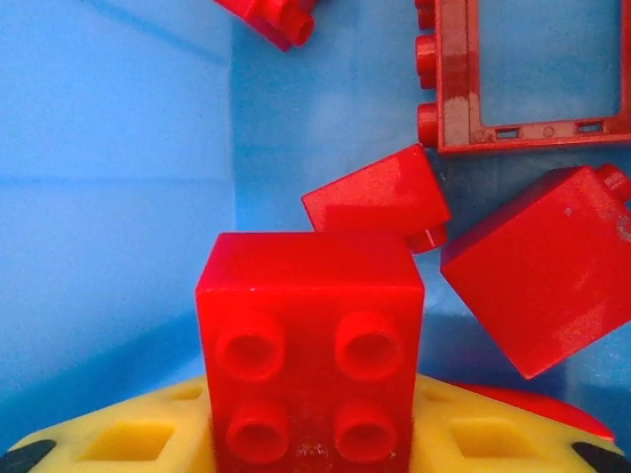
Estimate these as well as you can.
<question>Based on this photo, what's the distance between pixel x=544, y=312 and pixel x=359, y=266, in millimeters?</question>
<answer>56</answer>
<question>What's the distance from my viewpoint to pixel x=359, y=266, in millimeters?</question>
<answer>65</answer>
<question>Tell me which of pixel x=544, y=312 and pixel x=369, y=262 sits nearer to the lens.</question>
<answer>pixel x=369, y=262</answer>
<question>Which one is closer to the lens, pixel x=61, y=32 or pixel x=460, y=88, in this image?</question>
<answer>pixel x=61, y=32</answer>
